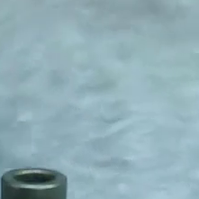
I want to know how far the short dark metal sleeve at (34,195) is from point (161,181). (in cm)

10.2

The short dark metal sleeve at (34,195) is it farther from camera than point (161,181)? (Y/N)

N.

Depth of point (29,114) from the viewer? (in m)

0.189

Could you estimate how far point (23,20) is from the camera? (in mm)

202

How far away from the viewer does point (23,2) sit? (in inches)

8.0

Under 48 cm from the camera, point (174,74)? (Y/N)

Y.

